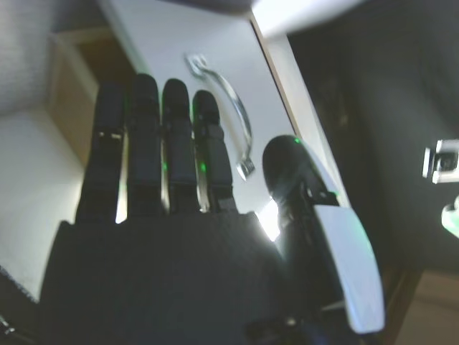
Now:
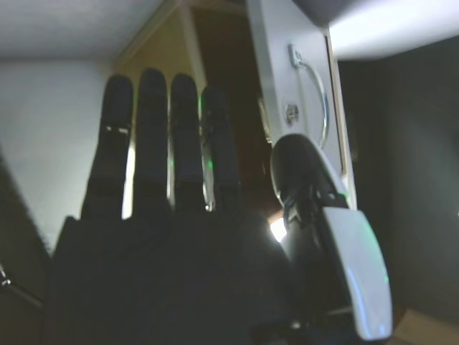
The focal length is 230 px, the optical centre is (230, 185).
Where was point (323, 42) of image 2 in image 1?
[247, 28]
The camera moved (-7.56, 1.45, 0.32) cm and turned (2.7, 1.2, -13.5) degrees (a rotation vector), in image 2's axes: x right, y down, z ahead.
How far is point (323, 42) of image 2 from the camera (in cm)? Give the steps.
In image 1: (247, 28)
Lens distortion: too large to triangulate
Depth: about 35.3 cm
